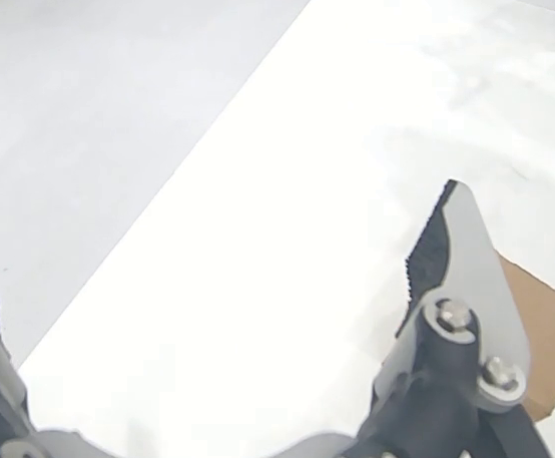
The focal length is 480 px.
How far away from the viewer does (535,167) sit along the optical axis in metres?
0.52

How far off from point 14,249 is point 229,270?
0.88m

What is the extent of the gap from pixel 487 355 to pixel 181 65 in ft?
5.06

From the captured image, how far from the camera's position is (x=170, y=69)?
1.48m

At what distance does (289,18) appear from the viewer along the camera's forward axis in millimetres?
1687

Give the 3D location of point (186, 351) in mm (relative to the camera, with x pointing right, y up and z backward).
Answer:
(-67, -90, -362)

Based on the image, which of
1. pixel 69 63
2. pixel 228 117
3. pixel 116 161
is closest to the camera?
pixel 228 117

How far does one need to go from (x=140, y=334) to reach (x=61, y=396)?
0.225 feet

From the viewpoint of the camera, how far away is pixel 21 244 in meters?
1.07

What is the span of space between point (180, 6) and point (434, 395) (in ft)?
6.11

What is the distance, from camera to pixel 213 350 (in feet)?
1.20

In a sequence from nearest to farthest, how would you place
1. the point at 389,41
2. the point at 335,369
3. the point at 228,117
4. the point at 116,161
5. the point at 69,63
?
the point at 335,369, the point at 228,117, the point at 389,41, the point at 116,161, the point at 69,63

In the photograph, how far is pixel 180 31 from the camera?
159.2cm

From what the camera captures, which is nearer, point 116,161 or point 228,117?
point 228,117

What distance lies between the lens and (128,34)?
1.56 meters

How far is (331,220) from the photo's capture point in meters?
0.45

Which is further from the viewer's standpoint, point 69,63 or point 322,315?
point 69,63

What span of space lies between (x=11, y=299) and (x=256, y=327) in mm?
839

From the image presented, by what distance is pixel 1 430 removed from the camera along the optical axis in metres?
0.07

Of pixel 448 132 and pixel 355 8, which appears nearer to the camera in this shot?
pixel 448 132

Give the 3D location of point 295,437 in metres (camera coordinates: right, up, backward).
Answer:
(0.010, -0.137, -0.343)

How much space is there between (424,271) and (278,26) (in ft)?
5.60

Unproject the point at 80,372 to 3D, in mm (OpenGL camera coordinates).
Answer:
(-140, -103, -339)
